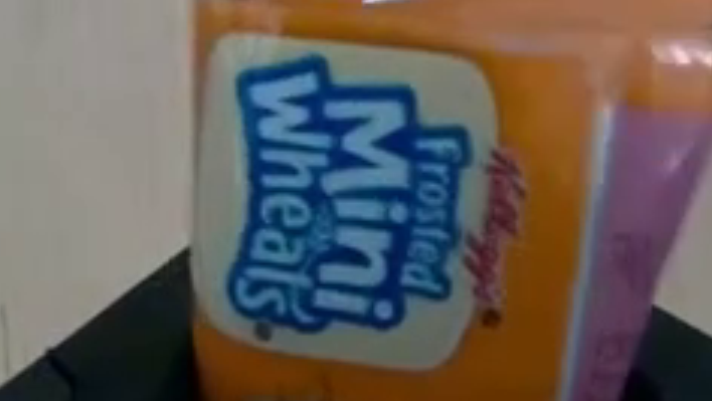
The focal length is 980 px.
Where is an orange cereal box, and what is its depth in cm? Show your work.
Location: (478, 55)
Edge pixels: (194, 247), (664, 253)
Size in pixels = √((664 - 194)² + (253 - 247)²) = 470 px
True size ≈ 3.3 cm
Distance = focal length × true size / size in pixels = 980 × 3.3 / 470 = 6.9 cm
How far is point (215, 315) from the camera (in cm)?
7.1
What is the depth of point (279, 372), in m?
0.071
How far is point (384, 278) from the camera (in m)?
0.068
